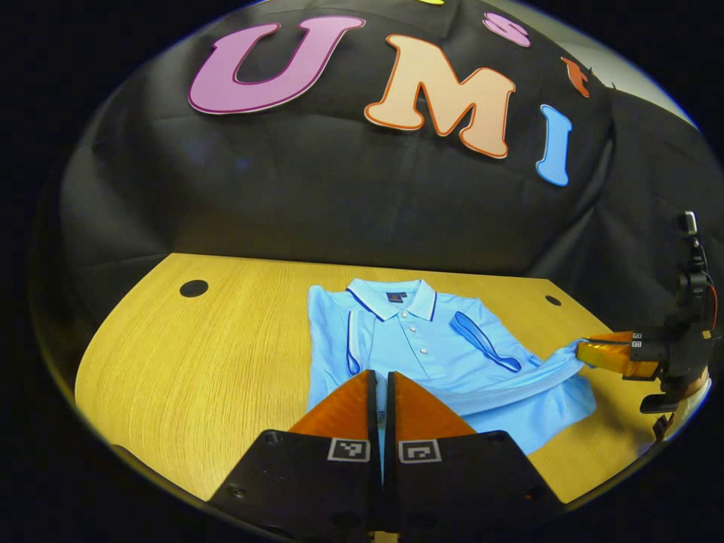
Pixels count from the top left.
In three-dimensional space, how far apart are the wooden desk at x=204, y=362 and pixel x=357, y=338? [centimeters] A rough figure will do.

Roughly 20 centimeters.

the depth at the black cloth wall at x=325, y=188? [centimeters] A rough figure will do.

Somewhere near 41 centimeters.

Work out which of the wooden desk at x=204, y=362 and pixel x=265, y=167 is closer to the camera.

The closer one is the wooden desk at x=204, y=362.

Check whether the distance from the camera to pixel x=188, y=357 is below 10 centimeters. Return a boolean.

False

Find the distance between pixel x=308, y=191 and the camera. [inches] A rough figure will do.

Roughly 16 inches from the viewpoint.

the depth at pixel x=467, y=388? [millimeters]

Approximately 230 millimeters.

